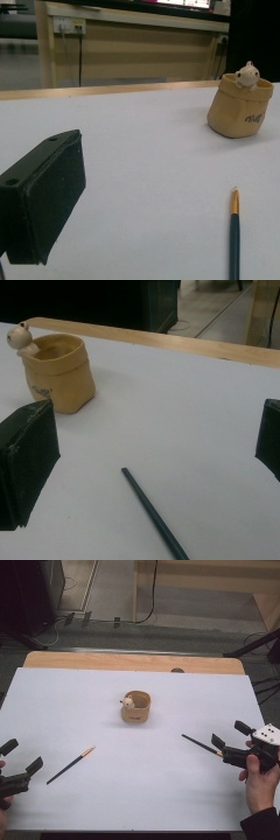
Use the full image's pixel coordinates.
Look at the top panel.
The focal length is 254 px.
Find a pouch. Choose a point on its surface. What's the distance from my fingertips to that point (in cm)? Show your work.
Where the fingertips would meet: at (190, 144), depth ≈ 11.2 cm
Pouch: at (239, 106), depth ≈ 34.3 cm
Forward = object depth - fingertip depth = 34.3 - 11.2 = 23.1 cm
Right of the fingertips ≈ 8.7 cm
Down from the fingertips ≈ -4.7 cm
Distance = √(forward² + right² + down²) = √(23.1² + 8.7² + (-4.7)²) = 25.1 cm
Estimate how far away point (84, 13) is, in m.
1.433
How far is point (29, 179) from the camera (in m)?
0.068
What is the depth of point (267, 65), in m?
1.412
